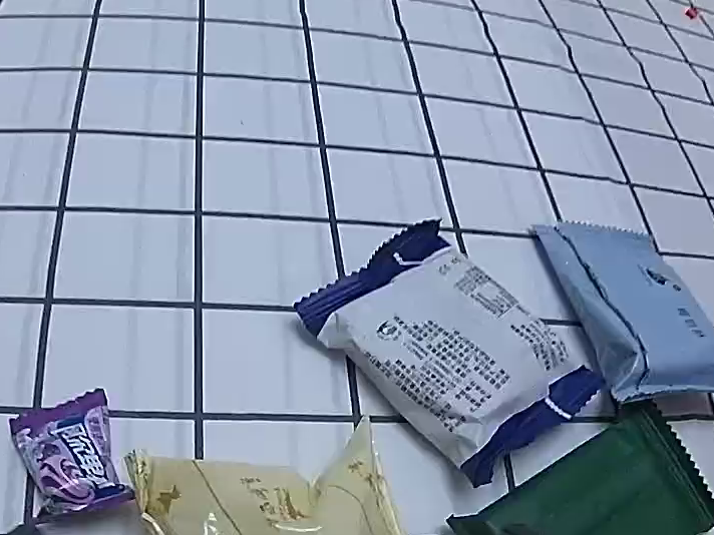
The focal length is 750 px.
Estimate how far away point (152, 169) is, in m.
0.27
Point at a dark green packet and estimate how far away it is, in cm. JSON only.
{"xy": [592, 500], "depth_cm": 21.3}
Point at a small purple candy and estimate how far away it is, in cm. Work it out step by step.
Location: (70, 454)
Edges: (26, 472), (111, 446)
Size in the image = √((111 − 26)² + (472 − 446)²) = 89 px
Physical size ≈ 2.5 cm
Distance from the camera = focal length × physical size ÷ size in the image = 750 × 2.5 ÷ 89 = 21.1 cm
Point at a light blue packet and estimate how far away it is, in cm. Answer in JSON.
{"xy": [630, 313], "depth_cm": 24.1}
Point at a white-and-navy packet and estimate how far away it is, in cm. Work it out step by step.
Location: (445, 353)
Edges: (361, 266), (541, 435)
Size in the image = √((541 − 361)² + (435 − 266)²) = 247 px
Physical size ≈ 7.8 cm
Distance from the camera = focal length × physical size ÷ size in the image = 750 × 7.8 ÷ 247 = 23.7 cm
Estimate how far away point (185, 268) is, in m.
0.25
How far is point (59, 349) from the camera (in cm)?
22.5
